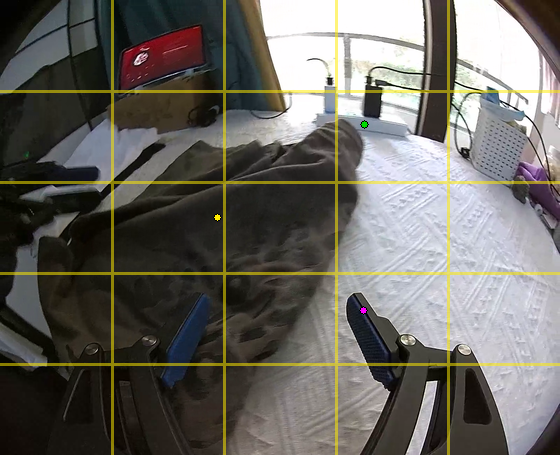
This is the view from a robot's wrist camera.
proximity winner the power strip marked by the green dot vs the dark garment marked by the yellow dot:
dark garment
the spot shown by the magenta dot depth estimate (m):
0.093
